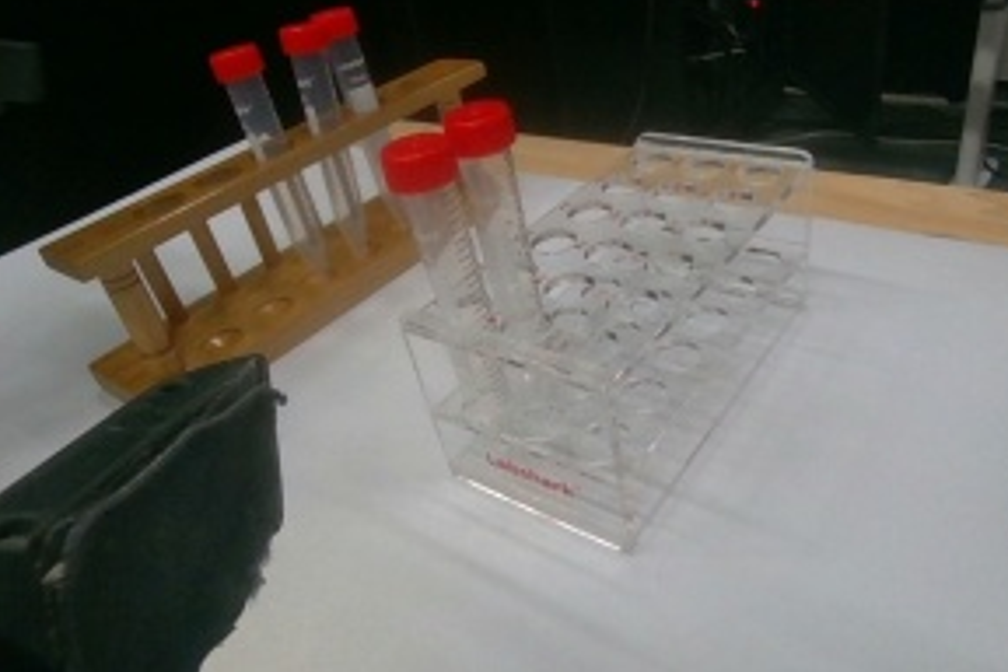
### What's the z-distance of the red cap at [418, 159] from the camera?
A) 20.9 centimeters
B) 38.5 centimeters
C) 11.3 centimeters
A

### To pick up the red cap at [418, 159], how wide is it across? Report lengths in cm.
1.9 centimeters

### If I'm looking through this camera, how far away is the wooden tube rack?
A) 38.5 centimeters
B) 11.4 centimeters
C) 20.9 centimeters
A

